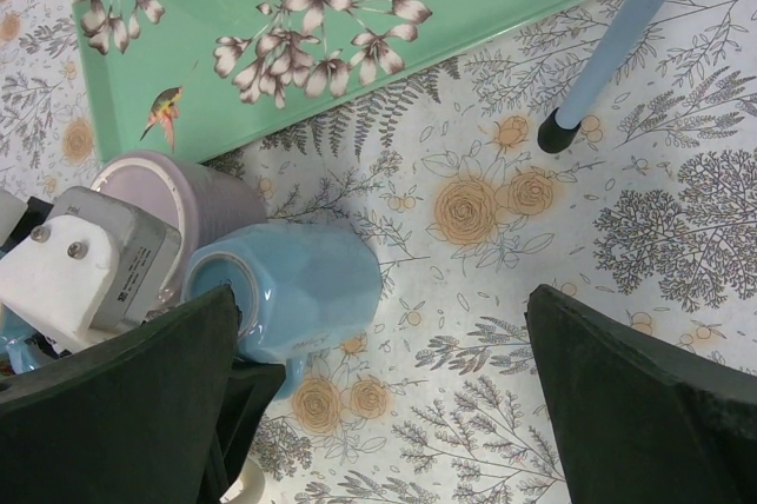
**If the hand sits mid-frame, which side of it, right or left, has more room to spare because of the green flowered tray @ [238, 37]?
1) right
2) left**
1

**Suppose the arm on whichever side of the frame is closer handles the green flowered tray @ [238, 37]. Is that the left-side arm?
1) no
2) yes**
2

